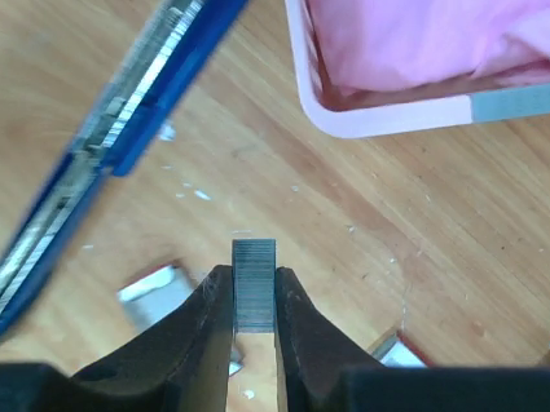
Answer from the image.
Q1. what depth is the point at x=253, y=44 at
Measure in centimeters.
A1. 28.2 centimeters

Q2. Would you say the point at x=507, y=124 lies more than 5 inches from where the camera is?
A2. yes

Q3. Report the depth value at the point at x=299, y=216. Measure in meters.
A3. 0.291 meters

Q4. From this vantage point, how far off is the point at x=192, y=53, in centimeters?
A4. 27.7 centimeters

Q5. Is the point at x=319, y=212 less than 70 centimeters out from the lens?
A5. yes

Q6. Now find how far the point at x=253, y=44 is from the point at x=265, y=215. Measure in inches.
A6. 3.8 inches

